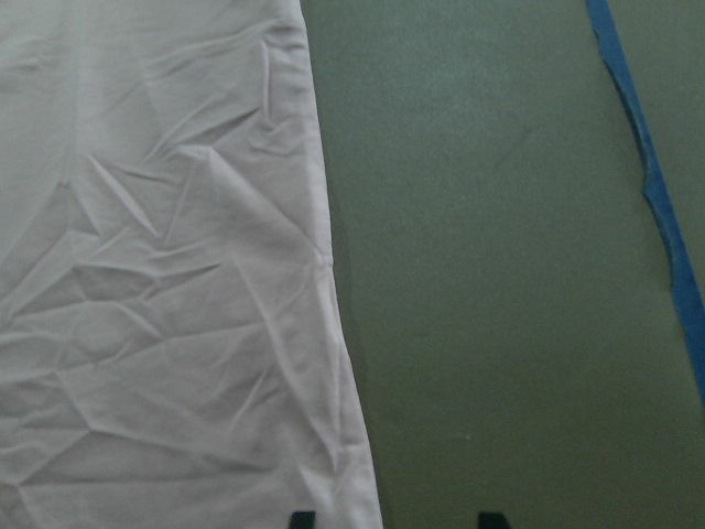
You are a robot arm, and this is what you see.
(1) what depth is pixel (x=32, y=15) at
(Unit: cm) Round it. Say it as you would aloud.
Solution: Twenty-six centimetres.
(2) Please estimate how far pixel (x=120, y=214) lies from pixel (x=89, y=301). (Unit: cm) Round it. Say it as you would aloud.
Solution: Four centimetres.
(3) What's the camera's distance to pixel (x=343, y=100) (cm)? Round it. Say it as you would aloud.
Solution: Twenty-three centimetres.
(4) Tell me how far into the scene pixel (x=468, y=235) sits, measured from the camera. (Unit: cm) Round it. Say it as you would aloud.
Solution: Twenty-one centimetres.
(5) Work out how far pixel (x=359, y=151) is from the camera's viewpoint. (Unit: cm) Round it. Say it as you would aloud.
Solution: Twenty-two centimetres.
(6) How far off is pixel (x=89, y=301) from whoever took this picture (cm)? Round it. Say it as you would aloud.
Solution: Twenty-one centimetres.
